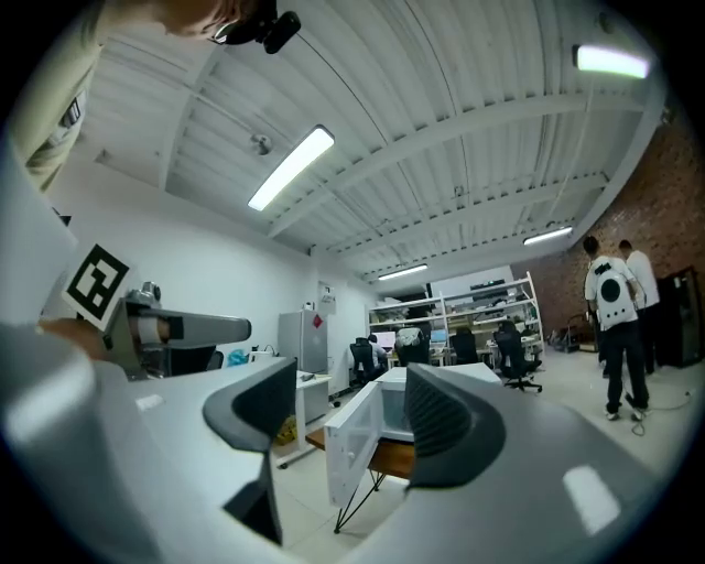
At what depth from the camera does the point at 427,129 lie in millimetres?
1314

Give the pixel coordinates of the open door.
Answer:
(355,442)
